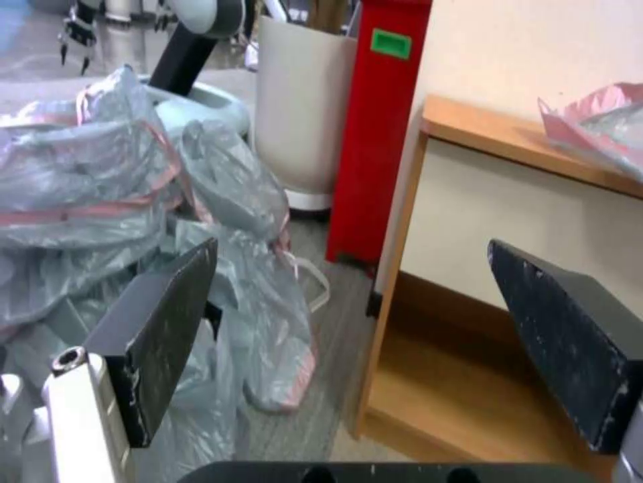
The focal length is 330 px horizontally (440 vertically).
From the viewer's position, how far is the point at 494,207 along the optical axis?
405mm

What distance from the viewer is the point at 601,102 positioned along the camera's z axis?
18.49 inches

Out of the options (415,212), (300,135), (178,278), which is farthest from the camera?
(300,135)

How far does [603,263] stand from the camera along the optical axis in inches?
15.19

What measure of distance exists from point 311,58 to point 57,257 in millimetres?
742

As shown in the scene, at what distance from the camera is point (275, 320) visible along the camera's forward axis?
669 millimetres

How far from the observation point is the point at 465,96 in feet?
2.22

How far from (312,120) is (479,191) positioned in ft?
2.39

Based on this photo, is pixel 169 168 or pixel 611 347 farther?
pixel 169 168

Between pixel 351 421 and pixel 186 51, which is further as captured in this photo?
pixel 186 51

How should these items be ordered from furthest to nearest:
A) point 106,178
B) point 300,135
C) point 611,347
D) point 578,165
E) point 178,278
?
1. point 300,135
2. point 106,178
3. point 578,165
4. point 178,278
5. point 611,347

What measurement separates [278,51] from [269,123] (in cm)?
17.5

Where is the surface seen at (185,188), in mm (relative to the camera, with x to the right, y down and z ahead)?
(-314, -92, 760)

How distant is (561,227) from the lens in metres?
0.39

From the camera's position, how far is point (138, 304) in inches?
3.45

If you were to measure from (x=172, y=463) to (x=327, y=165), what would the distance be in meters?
0.86

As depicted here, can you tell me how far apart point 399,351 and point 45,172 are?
726 millimetres

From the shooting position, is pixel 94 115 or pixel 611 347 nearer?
pixel 611 347

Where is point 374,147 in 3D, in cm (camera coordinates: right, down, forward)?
(14.6, -19.6, 92.0)

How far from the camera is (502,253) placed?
11.3cm

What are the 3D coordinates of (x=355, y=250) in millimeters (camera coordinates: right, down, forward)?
(105, 21, 1029)

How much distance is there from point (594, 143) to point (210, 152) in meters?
0.75

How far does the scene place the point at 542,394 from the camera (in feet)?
2.20
